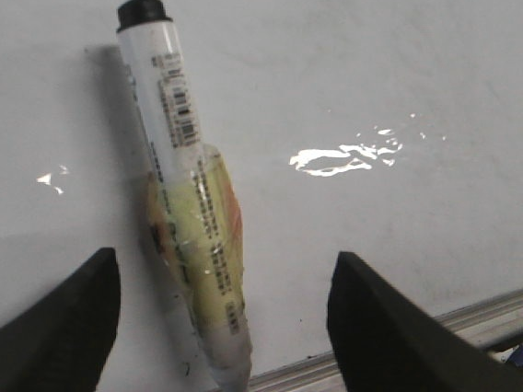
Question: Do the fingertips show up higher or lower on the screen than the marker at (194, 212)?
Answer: Lower.

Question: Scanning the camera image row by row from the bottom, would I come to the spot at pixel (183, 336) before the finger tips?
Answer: Yes.

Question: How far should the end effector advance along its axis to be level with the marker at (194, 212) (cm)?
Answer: About 2.6 cm.

